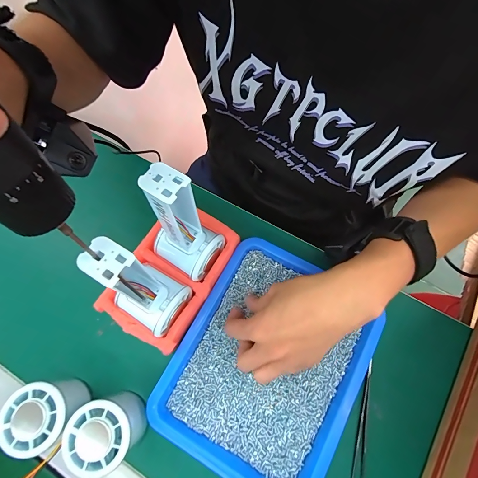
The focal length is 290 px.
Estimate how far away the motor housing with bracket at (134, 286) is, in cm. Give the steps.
Edges: (80, 253), (174, 318)
Physical size ≈ 9.6 cm
Size in pixels = √((174 - 80)² + (318 - 253)²) = 114 px
Distance from the camera = focal length · physical size / size in pixels = 290 · 9.6 / 114 = 24.4 cm
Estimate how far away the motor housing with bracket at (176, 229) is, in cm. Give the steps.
Edges: (146, 171), (206, 274)
Physical size ≈ 10.6 cm
Size in pixels = √((206 - 146)² + (274 - 171)²) = 119 px
Distance from the camera = focal length · physical size / size in pixels = 290 · 10.6 / 119 = 25.8 cm
